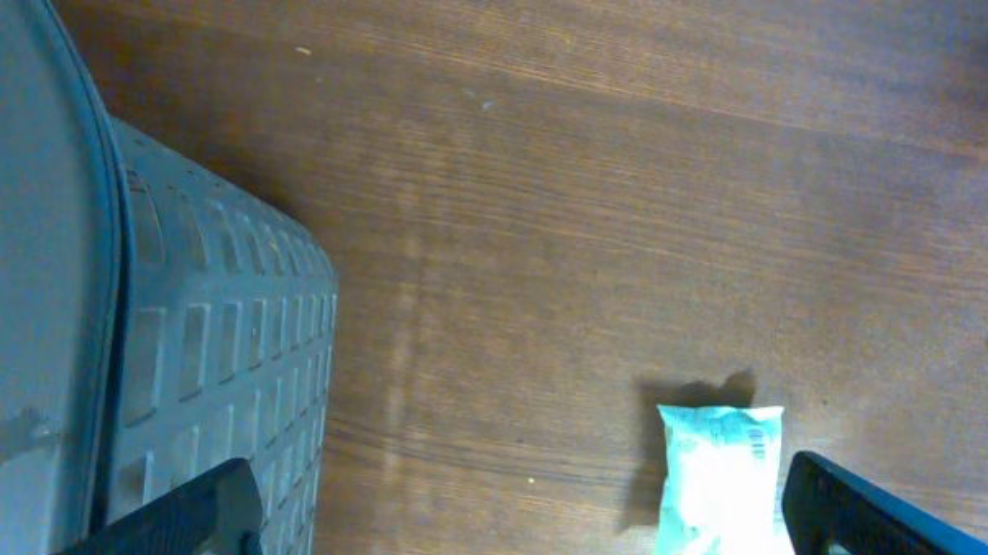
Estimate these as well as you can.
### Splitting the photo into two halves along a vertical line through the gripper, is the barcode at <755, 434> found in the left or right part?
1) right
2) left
1) right

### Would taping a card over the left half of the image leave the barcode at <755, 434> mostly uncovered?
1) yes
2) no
1) yes

